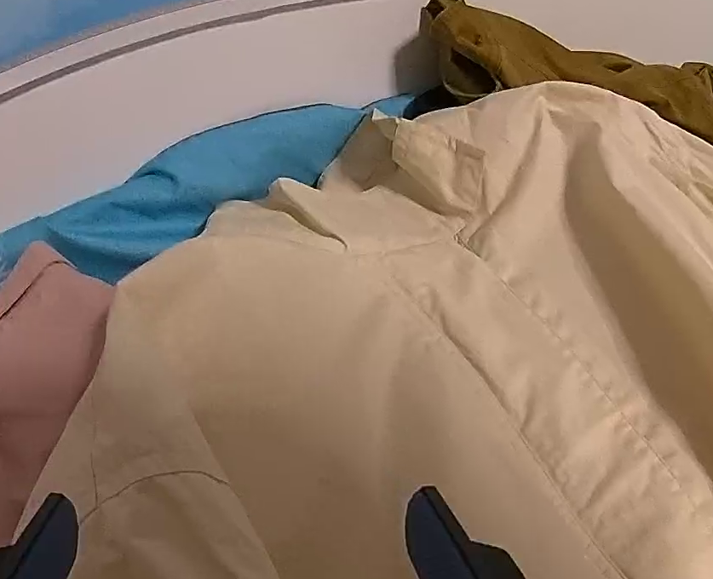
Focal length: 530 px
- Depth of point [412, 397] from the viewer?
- 10 inches
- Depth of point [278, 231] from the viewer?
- 12 inches
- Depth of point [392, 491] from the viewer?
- 8 inches
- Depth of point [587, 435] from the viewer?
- 9 inches
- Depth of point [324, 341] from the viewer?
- 10 inches
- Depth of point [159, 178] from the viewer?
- 13 inches
